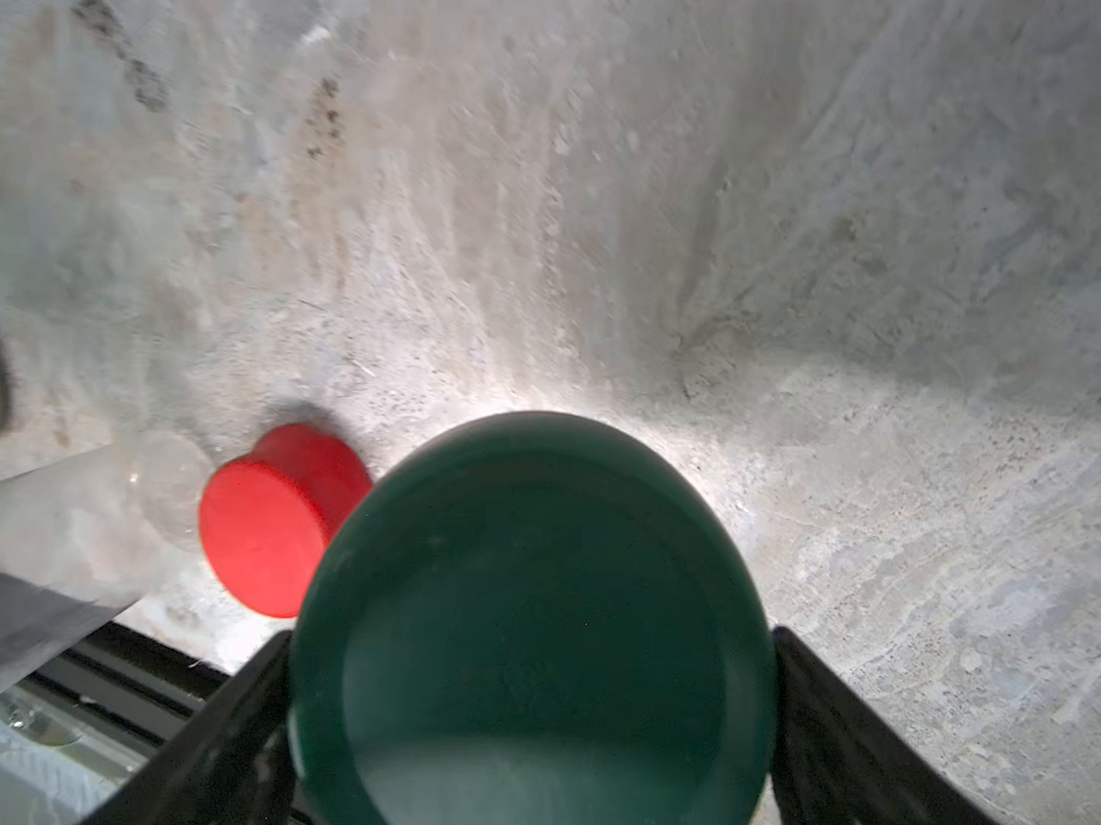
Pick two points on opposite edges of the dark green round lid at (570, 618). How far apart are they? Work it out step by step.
Real size ≈ 7.2 cm
Opposite edges: (300, 618), (763, 618)
Size in pixels = 763 - 300 = 463 px
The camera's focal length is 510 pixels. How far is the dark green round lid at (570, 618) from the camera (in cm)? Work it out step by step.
Depth = focal length · real size / size in pixels = 510 · 7.2 / 463 = 7.9 cm
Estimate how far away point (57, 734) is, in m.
0.301
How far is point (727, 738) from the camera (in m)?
0.076
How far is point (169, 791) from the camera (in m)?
0.064
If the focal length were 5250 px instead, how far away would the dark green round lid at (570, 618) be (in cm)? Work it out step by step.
Depth = focal length · real size / size in pixels = 5250 · 7.2 / 463 = 81.6 cm
